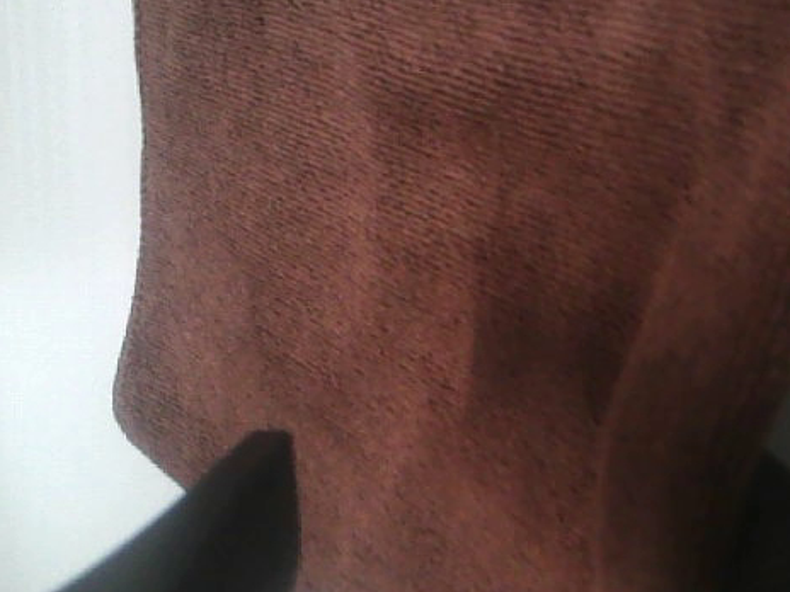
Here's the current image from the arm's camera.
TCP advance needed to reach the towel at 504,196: 0.013 m
